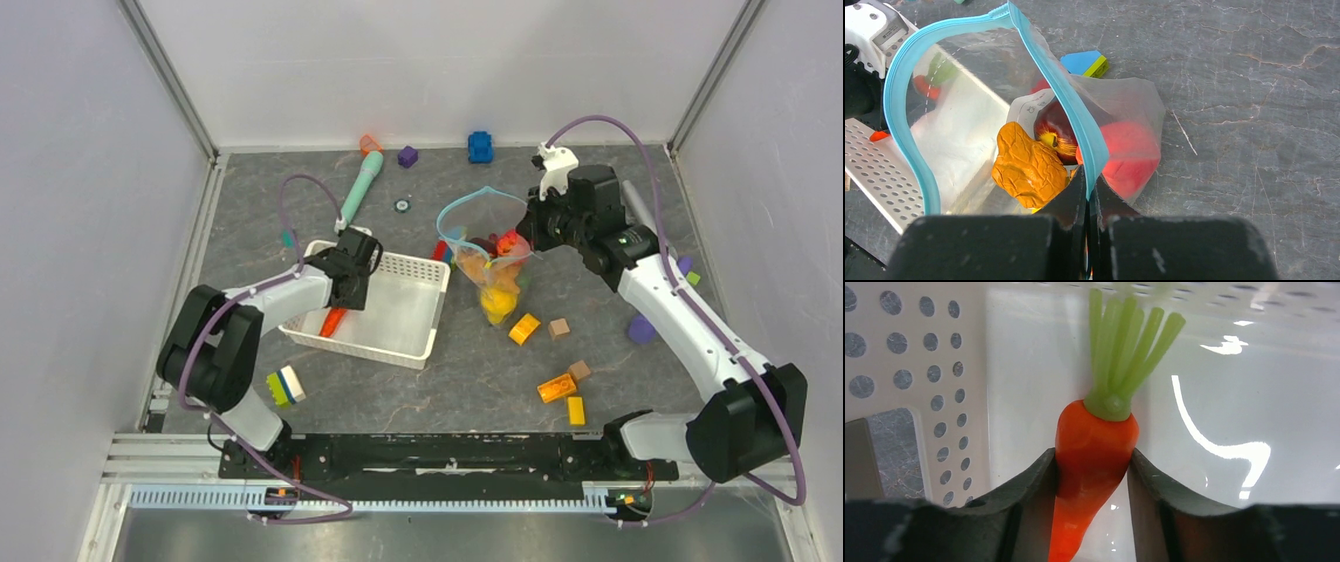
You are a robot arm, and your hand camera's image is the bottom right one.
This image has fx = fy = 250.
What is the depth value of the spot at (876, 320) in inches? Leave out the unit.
3.3
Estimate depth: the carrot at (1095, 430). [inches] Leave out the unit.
4.7
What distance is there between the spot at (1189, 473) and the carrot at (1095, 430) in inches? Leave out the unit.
2.7
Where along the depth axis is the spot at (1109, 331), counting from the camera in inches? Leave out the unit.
4.8
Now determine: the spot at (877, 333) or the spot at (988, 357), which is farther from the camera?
spot at (988, 357)
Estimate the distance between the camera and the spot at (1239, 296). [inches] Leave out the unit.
4.7
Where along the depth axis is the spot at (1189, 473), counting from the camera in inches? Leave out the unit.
5.9
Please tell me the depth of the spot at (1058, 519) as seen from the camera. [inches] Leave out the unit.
5.6
